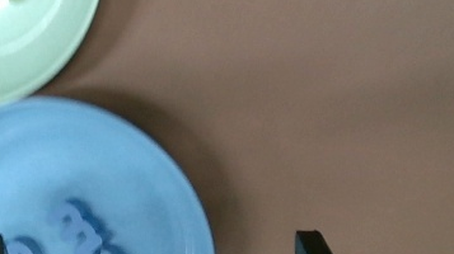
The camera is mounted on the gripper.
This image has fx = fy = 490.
Check whether the green plate at pixel <69, 27> sits less than 0.33 meters away from the jaw tips.
Answer: yes
